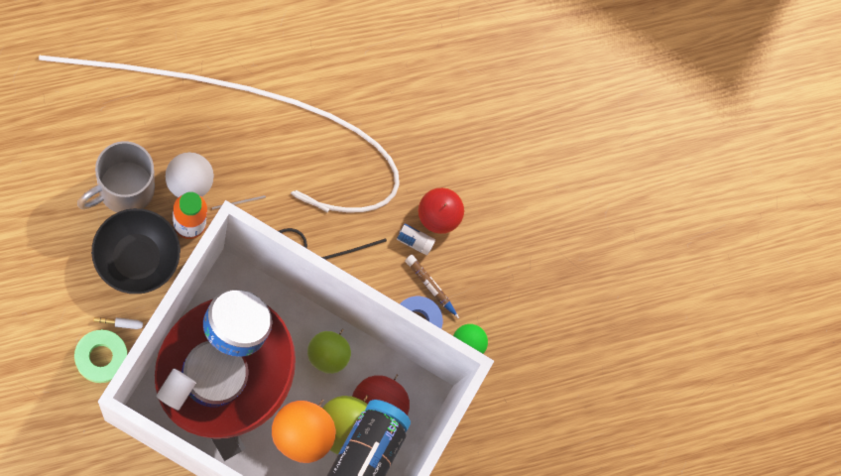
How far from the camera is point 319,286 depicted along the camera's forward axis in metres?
2.236

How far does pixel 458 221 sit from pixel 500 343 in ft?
0.603

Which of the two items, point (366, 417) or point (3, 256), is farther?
point (3, 256)

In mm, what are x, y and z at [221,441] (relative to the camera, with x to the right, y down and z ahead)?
(-265, 272, 2239)

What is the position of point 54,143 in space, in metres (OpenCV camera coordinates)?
(-0.513, -0.133, 2.348)

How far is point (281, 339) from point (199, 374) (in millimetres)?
116

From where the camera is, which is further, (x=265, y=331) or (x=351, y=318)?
(x=351, y=318)

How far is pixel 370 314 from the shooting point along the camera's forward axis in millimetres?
2229

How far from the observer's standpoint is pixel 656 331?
7.928ft

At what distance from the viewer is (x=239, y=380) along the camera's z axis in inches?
86.58

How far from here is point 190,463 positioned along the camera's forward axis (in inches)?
85.00

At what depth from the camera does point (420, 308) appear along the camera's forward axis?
2.354 metres

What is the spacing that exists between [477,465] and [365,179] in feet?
1.428

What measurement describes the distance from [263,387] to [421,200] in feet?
1.171

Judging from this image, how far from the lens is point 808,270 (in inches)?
97.26

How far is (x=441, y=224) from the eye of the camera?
2352mm
